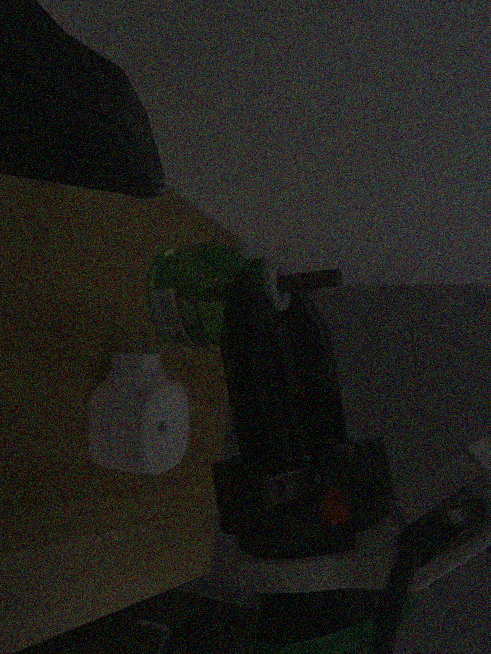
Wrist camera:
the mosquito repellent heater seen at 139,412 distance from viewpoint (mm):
367
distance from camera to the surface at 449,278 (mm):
684
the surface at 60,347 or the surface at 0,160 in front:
surface at 0,160
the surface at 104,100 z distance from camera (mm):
74
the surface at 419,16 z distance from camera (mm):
286
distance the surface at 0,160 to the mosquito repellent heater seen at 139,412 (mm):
294
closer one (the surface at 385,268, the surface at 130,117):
surface at 130,117
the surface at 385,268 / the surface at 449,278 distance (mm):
73
